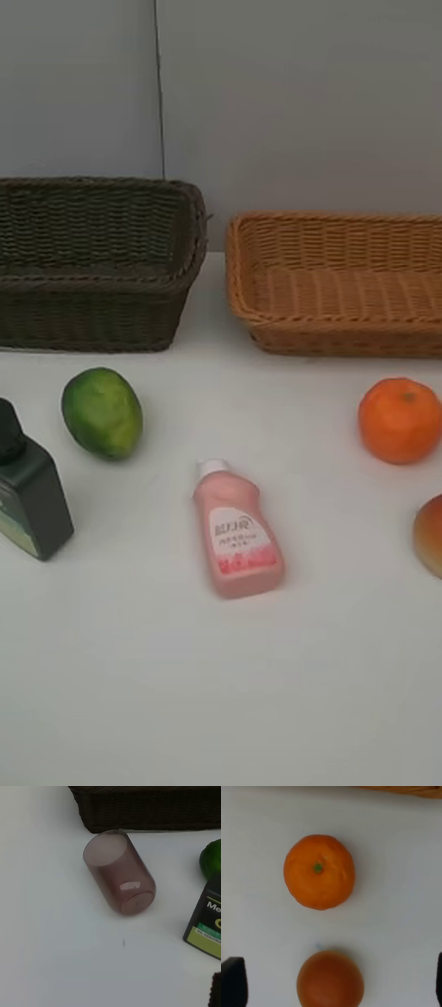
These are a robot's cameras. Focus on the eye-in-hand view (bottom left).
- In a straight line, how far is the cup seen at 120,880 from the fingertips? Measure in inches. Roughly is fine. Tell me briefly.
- Distance from the claw tips to the cup seen at 120,880 is estimated at 11 in.
